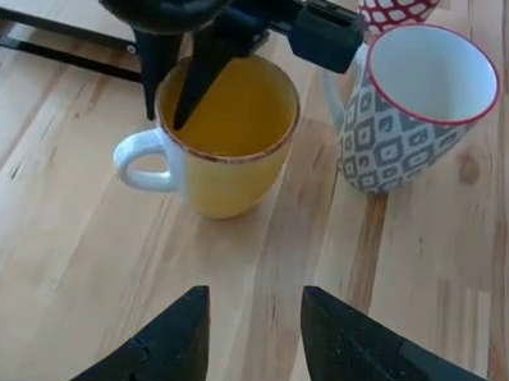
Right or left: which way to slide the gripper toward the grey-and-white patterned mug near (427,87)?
Right
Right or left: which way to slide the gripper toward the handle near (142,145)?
Left
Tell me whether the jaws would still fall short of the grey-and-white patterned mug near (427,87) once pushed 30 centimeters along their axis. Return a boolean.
False
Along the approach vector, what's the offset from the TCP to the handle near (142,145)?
Approximately 0.158 meters
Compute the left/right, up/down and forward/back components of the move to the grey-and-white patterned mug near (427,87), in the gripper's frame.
Right 0.136 meters; up 0.053 meters; forward 0.220 meters
